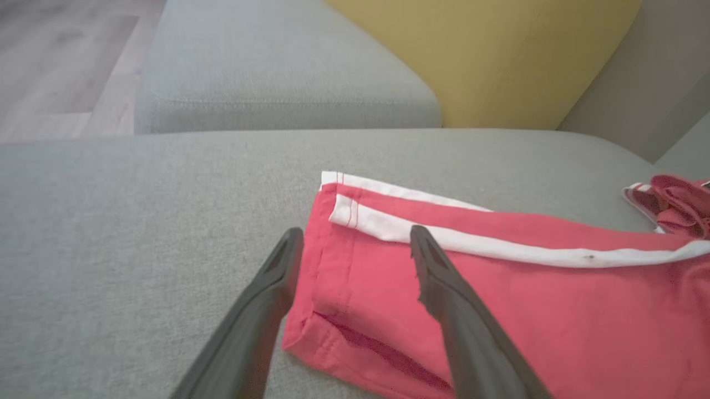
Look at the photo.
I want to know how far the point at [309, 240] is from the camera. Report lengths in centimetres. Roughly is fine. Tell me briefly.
The z-distance from the camera to the point at [309, 240] is 18 cm.
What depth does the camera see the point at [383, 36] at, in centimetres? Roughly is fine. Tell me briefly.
The camera is separated from the point at [383, 36] by 79 cm.
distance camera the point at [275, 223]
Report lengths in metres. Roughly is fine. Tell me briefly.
The point at [275, 223] has a depth from the camera of 0.19 m.
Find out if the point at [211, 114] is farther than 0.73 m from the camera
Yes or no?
No
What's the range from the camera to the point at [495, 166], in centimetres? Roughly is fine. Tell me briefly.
The estimated depth of the point at [495, 166] from the camera is 31 cm.
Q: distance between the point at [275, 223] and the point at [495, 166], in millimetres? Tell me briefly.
Measured point to point, the point at [275, 223] and the point at [495, 166] are 251 mm apart.
